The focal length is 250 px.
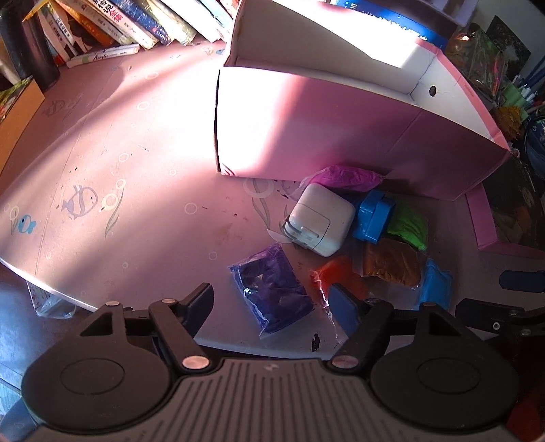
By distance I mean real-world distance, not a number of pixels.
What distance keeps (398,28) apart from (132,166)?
0.360m

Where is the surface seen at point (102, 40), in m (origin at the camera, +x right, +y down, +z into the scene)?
(-0.277, -0.308, 0.264)

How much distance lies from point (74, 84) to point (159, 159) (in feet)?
0.776

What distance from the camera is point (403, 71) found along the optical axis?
292mm

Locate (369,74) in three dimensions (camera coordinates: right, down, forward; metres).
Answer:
(0.146, -0.224, 0.308)

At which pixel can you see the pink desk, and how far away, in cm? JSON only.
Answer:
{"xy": [136, 177], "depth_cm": 20.3}

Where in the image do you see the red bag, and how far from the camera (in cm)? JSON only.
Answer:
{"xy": [336, 272], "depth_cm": 18.6}

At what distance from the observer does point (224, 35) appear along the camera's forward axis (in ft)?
0.994

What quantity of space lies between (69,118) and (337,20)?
0.353 meters

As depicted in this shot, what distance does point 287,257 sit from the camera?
18.8 centimetres

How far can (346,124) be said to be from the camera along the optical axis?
15.9cm

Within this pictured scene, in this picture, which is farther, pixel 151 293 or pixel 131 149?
pixel 131 149

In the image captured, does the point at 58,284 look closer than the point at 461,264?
Yes

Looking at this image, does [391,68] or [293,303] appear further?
[391,68]

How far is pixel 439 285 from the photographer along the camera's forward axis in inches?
7.62

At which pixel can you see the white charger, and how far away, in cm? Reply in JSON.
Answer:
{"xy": [320, 219], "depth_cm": 18.5}

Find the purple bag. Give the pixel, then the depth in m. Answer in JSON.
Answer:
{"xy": [273, 292], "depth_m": 0.171}

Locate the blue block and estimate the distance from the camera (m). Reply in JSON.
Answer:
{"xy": [373, 218], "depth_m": 0.190}

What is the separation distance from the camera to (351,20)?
0.228 meters

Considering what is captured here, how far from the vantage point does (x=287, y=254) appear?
199 millimetres

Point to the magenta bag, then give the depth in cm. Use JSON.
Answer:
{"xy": [346, 177], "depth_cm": 19.0}

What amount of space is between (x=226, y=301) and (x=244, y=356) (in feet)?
0.142

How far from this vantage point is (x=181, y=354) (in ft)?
0.205
